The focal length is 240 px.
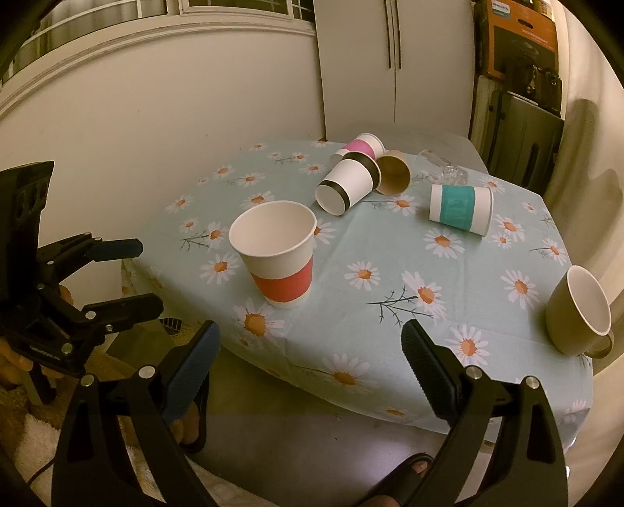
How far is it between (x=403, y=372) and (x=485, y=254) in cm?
20.6

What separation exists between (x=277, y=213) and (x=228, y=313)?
0.121 meters

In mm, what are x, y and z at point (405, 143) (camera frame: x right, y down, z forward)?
(298, -360, 641)

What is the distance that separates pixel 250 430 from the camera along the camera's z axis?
1.559 ft

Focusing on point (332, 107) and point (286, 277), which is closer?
point (286, 277)

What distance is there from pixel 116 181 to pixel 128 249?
55.2 cm

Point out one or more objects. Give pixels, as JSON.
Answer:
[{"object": "beige ceramic mug", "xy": [577, 311]}, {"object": "clear glass", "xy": [442, 167]}]

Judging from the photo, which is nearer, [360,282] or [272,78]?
[360,282]

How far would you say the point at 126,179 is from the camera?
533 millimetres

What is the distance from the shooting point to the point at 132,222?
0.597 m

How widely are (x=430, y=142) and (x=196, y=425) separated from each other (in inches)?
42.26

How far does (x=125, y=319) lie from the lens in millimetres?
104

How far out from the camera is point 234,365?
0.607 m

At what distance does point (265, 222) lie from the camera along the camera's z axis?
0.731ft

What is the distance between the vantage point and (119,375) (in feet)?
0.818

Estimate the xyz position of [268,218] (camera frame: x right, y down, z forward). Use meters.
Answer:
(-0.039, -0.039, 0.223)

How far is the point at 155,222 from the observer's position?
1.314 feet

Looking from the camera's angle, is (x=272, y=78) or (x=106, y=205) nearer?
(x=106, y=205)
